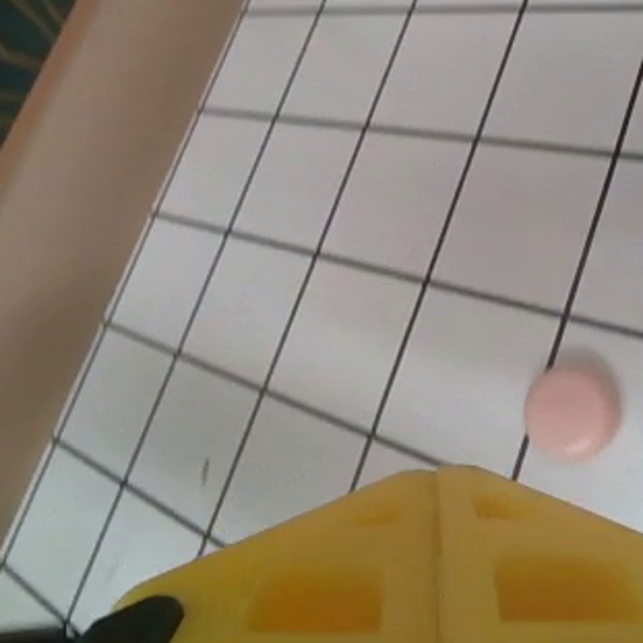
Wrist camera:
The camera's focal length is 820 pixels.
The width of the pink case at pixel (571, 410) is 51 mm.
